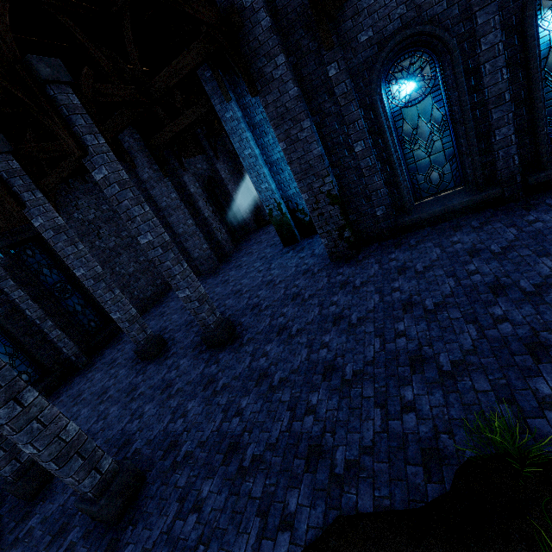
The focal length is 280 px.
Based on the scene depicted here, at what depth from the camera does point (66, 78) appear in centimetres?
561

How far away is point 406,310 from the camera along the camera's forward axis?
218 inches

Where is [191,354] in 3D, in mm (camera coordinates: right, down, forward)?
(-2483, 2304, 8148)

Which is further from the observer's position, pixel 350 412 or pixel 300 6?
pixel 300 6

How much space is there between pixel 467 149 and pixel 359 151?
261 cm

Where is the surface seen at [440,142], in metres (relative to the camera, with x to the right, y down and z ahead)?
(4.40, -3.57, 7.39)

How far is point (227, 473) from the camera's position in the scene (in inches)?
168

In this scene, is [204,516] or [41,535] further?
[41,535]

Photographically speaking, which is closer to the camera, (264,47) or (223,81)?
(264,47)

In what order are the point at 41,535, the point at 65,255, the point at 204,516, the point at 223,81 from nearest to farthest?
the point at 204,516
the point at 41,535
the point at 65,255
the point at 223,81

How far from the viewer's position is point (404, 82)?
275 inches

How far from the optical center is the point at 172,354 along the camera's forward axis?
8.70m

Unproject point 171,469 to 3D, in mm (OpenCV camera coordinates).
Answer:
(-1829, 3379, 4816)

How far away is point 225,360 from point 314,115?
700 centimetres

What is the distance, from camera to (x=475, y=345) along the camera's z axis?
165 inches

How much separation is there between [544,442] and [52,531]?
745 cm

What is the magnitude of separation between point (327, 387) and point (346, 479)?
4.88 ft

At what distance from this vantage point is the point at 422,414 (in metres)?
3.68

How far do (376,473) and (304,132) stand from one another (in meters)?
7.49

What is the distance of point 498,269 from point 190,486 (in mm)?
6702

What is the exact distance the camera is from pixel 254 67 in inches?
276

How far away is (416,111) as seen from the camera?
284 inches

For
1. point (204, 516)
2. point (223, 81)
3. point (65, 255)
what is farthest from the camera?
point (223, 81)
